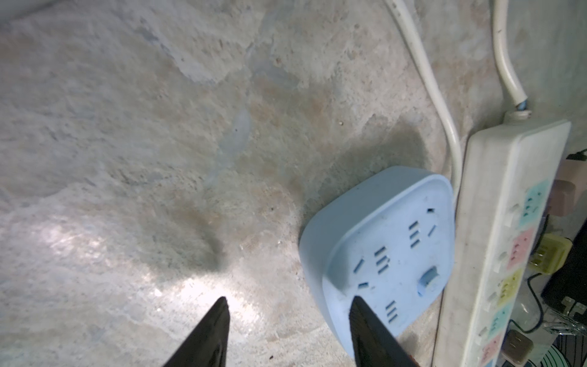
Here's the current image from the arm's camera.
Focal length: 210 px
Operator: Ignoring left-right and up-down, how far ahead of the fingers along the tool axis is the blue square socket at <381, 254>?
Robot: 0.017 metres
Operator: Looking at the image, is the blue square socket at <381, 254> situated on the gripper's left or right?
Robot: right
